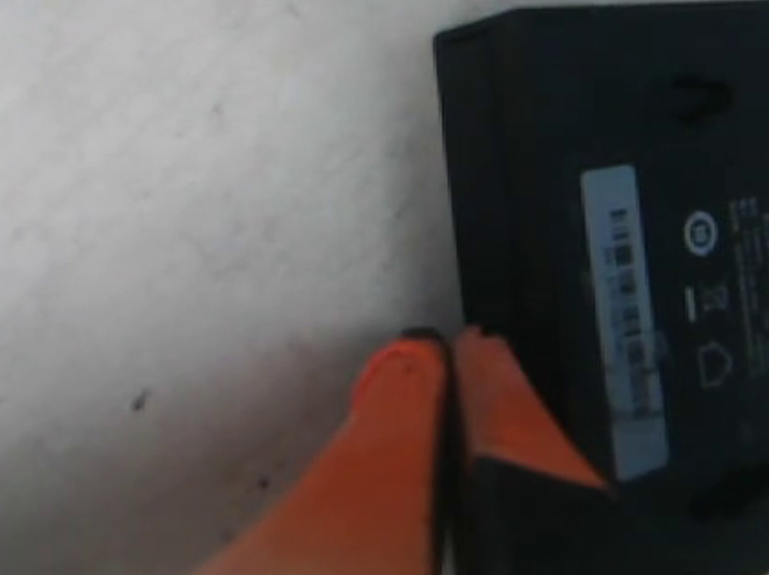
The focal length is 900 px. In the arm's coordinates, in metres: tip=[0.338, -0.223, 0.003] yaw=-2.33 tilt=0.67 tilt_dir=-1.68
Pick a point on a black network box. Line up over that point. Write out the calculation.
Black network box: at (651, 285)
Where the gripper would land: (408, 376)
Gap right in the image ~ 0.022 m
Gap up in the image ~ 0.014 m
Image right, in the arm's axes = (cos(yaw), sin(yaw)) = (cos(-2.33), sin(-2.33)) = (-0.688, -0.725)
Image up, in the arm's axes = (-sin(yaw), cos(yaw)) = (0.725, -0.688)
Move = gap right * image right + gap up * image up = 0.022 * (-0.688, -0.725) + 0.014 * (0.725, -0.688) = (-0.005, -0.026) m
Goal = tip + move = (0.338, -0.223) + (-0.005, -0.026) = (0.333, -0.249) m
Distance to move = sqrt((-0.005)**2 + (-0.026)**2) = 0.026 m
Lined up to begin with (within 0.02 m)? 0.026 >= 0.02, so no
